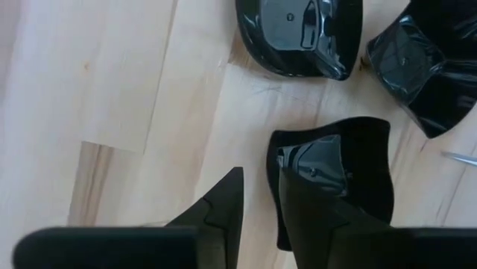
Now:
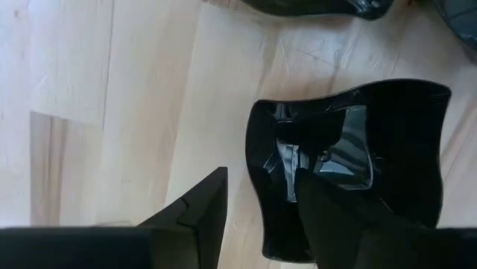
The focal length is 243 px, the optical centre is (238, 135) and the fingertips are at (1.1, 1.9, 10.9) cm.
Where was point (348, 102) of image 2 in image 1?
[328, 132]
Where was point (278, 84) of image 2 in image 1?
[279, 119]
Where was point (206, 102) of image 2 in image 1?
[227, 134]
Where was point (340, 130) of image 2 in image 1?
[324, 152]
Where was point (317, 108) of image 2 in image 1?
[309, 136]
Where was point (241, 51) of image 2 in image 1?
[254, 96]
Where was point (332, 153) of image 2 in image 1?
[319, 170]
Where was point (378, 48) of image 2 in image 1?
[344, 96]
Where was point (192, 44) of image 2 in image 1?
[219, 92]
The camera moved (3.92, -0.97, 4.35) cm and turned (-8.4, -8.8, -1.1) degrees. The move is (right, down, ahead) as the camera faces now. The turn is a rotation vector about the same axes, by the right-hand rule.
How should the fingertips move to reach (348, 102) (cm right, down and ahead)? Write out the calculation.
Same point in image 1: (328, 132)
Lens distortion: small
Without the rotation = (328, 132) rotated by (8.4, 8.8, 1.1) degrees = (375, 97)
Shift in x = 375 - 348 = 27 px
Pixels from centre = 375 - 238 = 137 px
Depth = (focal length * move right - pixels from centre * move ahead) / shift = (243 * 3.92 - 137 * 4.35) / 27 = (952.56 - 595.95) / 27 = 356.61 / 27 = 13.2 cm
Right of the camera = (x - centre x) * depth / focal length = (348 - 238) * 13.2 / 243 = 6.0 cm
Down from the camera = (y - centre y) * depth / focal length = (102 - 135) * 13.2 / 243 = -1.8 cm
From the fingertips = (right, down, depth) - fingertips = (6.0, -1.8, 13.2) - (1.1, 1.9, 10.9) = (4.9, -3.7, 2.3) cm
Between the fingers? no
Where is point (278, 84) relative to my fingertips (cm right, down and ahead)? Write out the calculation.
Same point in image 1: (279, 119)
Lens distortion: small
Without the rotation = (279, 119) rotated by (8.4, 8.8, 1.1) degrees = (321, 82)
Shift in x = 321 - 278 = 43 px
Pixels from centre = 321 - 238 = 83 px
Depth = (focal length * move right - pixels from centre * move ahead) / shift = (243 * 3.92 - 83 * 4.35) / 43 = (952.56 - 361.05) / 43 = 591.51 / 43 = 13.8 cm
Right of the camera = (x - centre x) * depth / focal length = (278 - 238) * 13.8 / 243 = 2.3 cm
Down from the camera = (y - centre y) * depth / focal length = (84 - 135) * 13.8 / 243 = -2.9 cm
From the fingertips = (right, down, depth) - fingertips = (2.3, -2.9, 13.8) - (1.1, 1.9, 10.9) = (1.2, -4.8, 2.9) cm
Between the fingers? no
